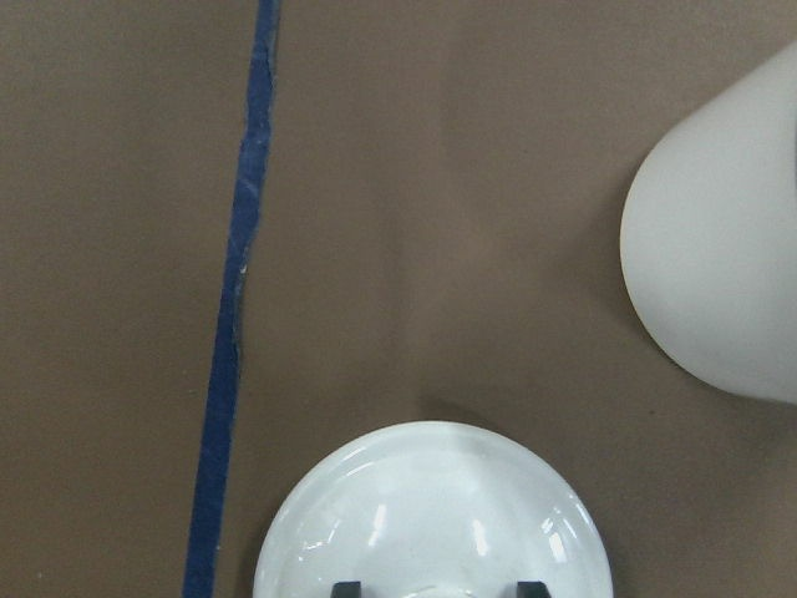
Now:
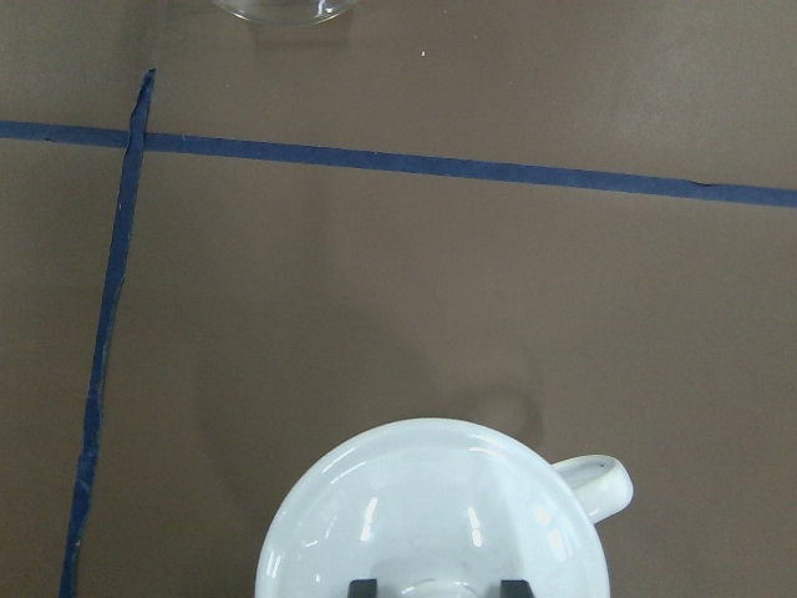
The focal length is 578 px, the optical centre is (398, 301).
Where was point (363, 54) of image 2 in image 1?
out of view
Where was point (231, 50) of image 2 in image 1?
out of view
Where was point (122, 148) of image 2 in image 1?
out of view
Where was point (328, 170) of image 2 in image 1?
out of view
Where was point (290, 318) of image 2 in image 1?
out of view
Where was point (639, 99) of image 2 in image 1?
out of view
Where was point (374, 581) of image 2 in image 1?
moved
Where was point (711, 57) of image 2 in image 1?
out of view
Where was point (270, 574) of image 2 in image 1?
moved
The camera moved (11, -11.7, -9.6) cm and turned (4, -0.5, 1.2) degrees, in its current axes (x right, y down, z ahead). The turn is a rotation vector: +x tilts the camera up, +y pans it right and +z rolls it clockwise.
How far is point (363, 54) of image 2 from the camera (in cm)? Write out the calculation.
In image 1: out of view, so can't triangulate
Depth ≈ 31.0 cm
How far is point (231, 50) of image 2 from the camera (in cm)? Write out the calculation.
In image 1: out of view, so can't triangulate
Depth ≈ 31.1 cm
